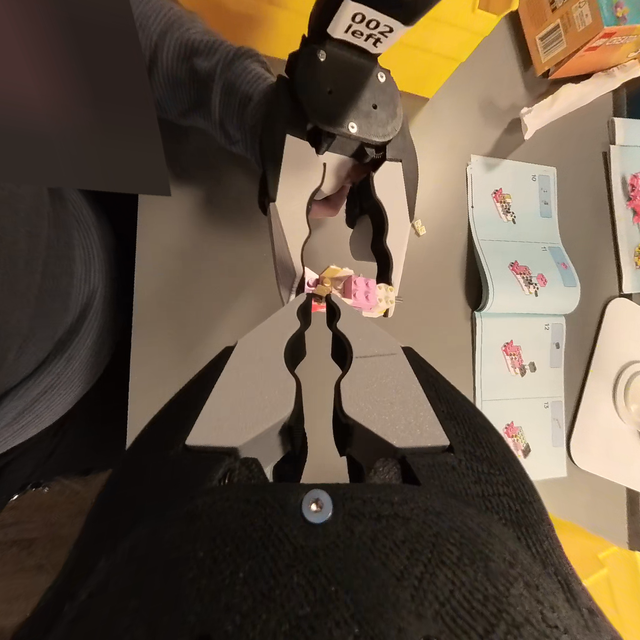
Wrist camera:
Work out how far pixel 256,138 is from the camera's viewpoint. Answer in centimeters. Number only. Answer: 21.6
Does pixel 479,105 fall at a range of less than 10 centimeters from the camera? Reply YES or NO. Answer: NO.
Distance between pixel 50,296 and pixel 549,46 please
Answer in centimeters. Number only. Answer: 58.4
